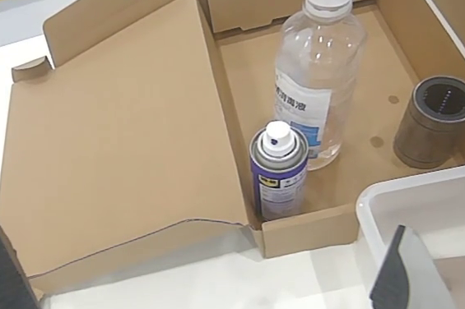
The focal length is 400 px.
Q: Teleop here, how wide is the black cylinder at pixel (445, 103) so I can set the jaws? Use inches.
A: Roughly 1.8 inches
